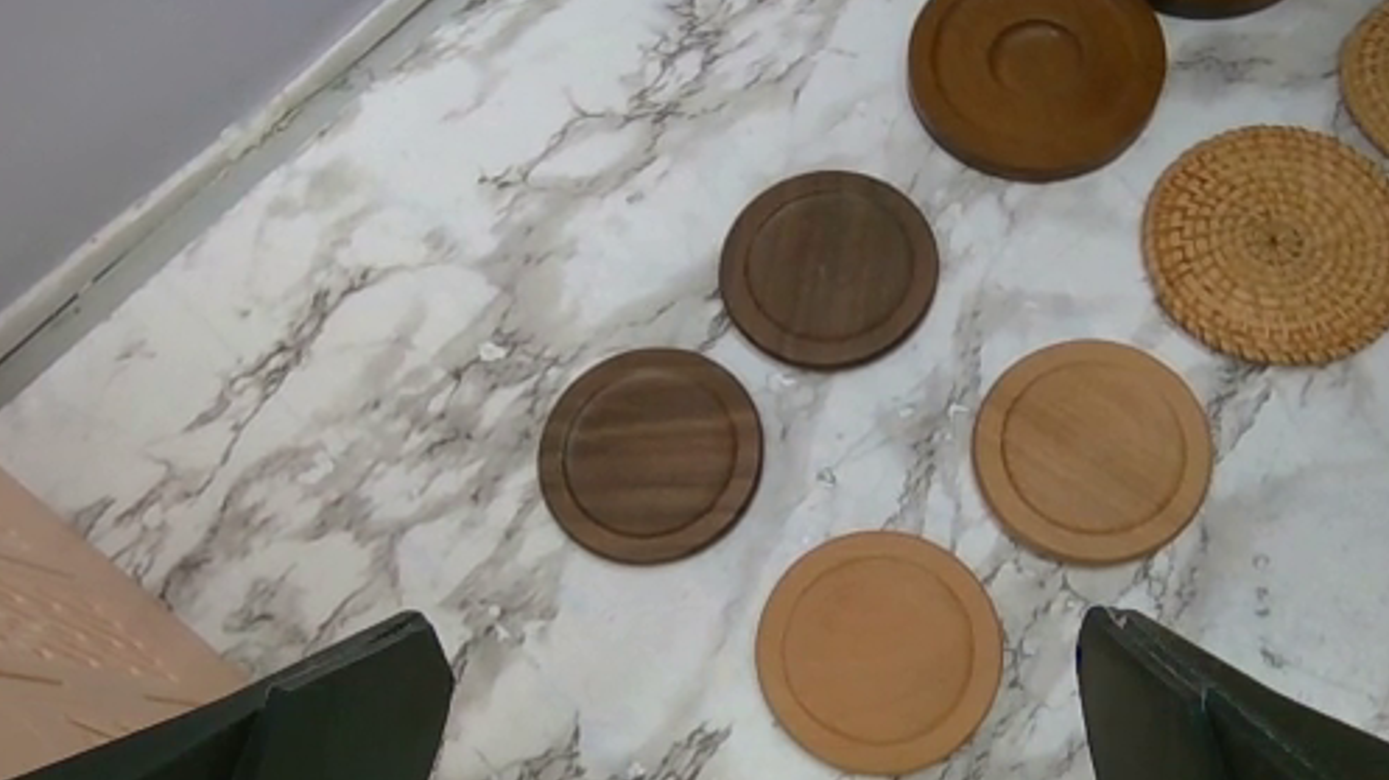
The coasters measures 0.09 meters across.
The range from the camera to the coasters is 0.40 meters.
